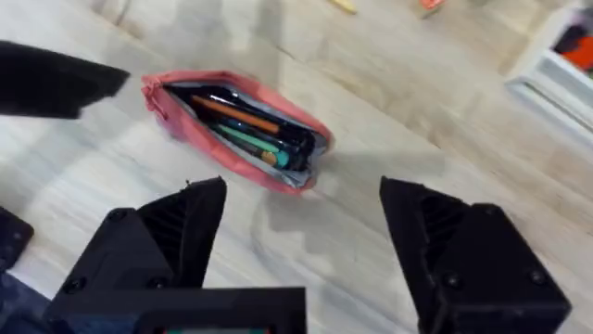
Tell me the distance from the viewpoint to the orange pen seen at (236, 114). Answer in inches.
16.3 in
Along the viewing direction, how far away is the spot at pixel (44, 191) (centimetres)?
45.4 cm
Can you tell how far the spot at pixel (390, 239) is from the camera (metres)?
0.445 m
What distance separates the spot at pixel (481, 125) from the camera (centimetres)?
44.1 cm
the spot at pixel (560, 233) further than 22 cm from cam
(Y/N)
Y
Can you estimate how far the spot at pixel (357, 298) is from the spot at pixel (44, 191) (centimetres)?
44.1 cm
